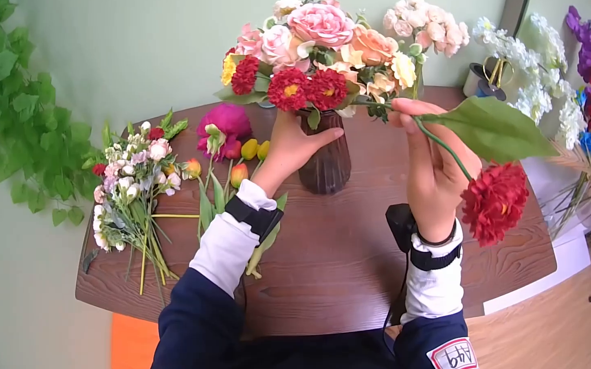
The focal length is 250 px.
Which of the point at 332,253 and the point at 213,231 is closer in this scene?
the point at 213,231

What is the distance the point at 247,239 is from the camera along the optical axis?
1.014ft

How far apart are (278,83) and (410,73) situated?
0.464 ft

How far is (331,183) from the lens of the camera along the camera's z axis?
45.2cm

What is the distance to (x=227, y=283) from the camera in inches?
11.46

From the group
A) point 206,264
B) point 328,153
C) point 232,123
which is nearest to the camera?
point 206,264

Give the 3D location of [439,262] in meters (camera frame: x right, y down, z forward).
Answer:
(0.155, 0.086, 0.231)

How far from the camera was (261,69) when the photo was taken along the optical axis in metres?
0.27

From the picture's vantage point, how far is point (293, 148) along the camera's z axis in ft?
1.09

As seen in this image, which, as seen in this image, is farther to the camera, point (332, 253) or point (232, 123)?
point (232, 123)

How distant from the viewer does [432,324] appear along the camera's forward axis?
255 mm

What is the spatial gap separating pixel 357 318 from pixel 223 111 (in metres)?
0.50

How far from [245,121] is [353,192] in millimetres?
288

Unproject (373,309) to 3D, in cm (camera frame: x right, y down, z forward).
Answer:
(12.5, 20.5, 35.8)

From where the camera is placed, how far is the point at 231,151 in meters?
0.54

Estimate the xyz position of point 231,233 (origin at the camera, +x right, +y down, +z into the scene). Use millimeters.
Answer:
(-79, 60, 298)

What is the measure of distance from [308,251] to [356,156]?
0.822 ft

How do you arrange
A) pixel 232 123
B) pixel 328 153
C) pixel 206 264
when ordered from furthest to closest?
pixel 232 123 → pixel 328 153 → pixel 206 264

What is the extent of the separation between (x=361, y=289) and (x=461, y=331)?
0.603 feet

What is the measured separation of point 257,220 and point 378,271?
23.1 centimetres

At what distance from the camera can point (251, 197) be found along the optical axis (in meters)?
0.31

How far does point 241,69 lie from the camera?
230 mm

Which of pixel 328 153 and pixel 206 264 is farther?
pixel 328 153
